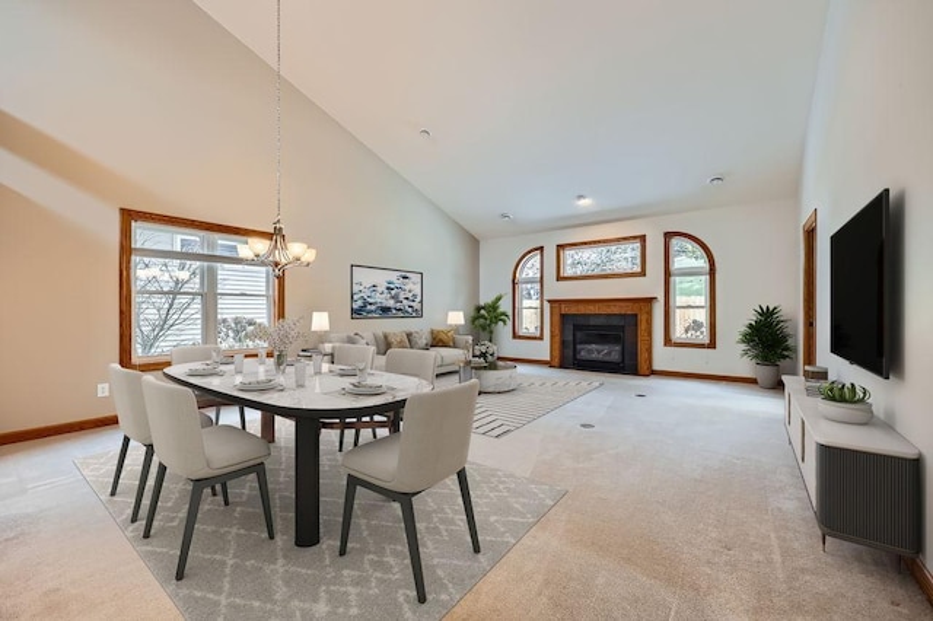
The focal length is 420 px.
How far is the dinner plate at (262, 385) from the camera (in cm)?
231.4
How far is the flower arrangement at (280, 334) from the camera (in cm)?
274.0
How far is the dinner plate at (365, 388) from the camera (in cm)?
219.1
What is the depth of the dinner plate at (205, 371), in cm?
279.1
